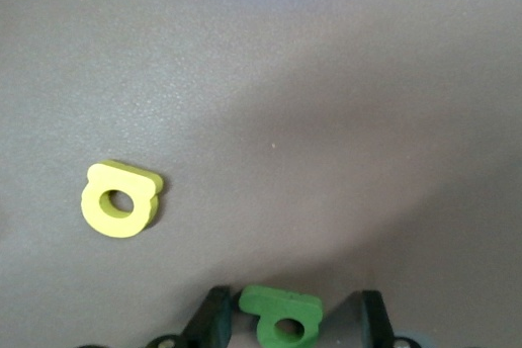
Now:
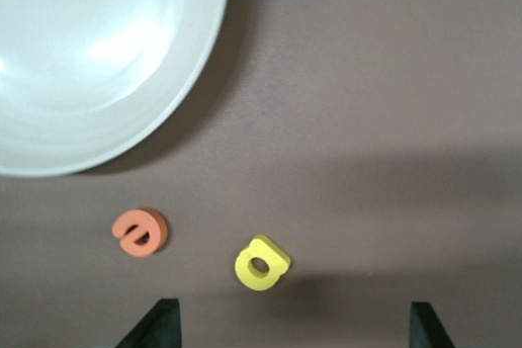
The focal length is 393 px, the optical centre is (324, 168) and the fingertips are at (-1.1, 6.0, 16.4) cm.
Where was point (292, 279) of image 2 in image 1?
[177, 219]
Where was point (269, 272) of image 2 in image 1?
[131, 207]
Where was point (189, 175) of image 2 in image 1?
out of view
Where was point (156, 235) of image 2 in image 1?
out of view
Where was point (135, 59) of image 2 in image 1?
out of view
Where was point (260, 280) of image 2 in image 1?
[122, 222]
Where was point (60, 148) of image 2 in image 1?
out of view
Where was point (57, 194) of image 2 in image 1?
out of view
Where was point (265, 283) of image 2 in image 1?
[133, 224]
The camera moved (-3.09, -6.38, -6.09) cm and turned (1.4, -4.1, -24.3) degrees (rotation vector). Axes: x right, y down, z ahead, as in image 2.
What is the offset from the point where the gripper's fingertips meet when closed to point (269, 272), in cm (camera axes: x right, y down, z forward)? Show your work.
In image 1: (131, 207)
Lens distortion: small
Corrected for the turn = (131, 207) rotated by (-1.4, 4.1, 24.3) degrees = (163, 140)
Parallax in y = 140 - 272 = -132 px
Pixels from centre = 140 - 168 = -28 px
Depth = (focal length * move down - pixels from centre * move ahead) / parallax = (393 * (-6.38) - (-28) * (-6.09)) / (-132) = (-2507.34 - 170.52) / (-132) = -2677.86 / (-132) = 20.3 cm
Right of the camera = (x - centre x) * depth / focal length = (269 - 324) * 20.3 / 393 = -2.8 cm
Down from the camera = (y - centre y) * depth / focal length = (272 - 168) * 20.3 / 393 = 5.4 cm
From the fingertips = (right, down, depth) - fingertips = (-2.8, 5.4, 20.3) - (-1.1, 6.0, 16.4) = (-1.7, -0.6, 3.9) cm
Would the fingertips close on that exact spot? no
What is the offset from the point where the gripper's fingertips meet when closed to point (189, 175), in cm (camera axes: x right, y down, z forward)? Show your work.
In image 1: out of view, so can't triangulate
Estimated depth ~ 20.9 cm
Right of the camera = (x - centre x) * depth / focal length = (189 - 324) * 20.9 / 393 = -7.2 cm
Down from the camera = (y - centre y) * depth / focal length = (175 - 168) * 20.9 / 393 = 0.4 cm
From the fingertips = (right, down, depth) - fingertips = (-7.2, 0.4, 20.9) - (-1.1, 6.0, 16.4) = (-6.1, -5.6, 4.5) cm
Would the fingertips close on that exact spot? no
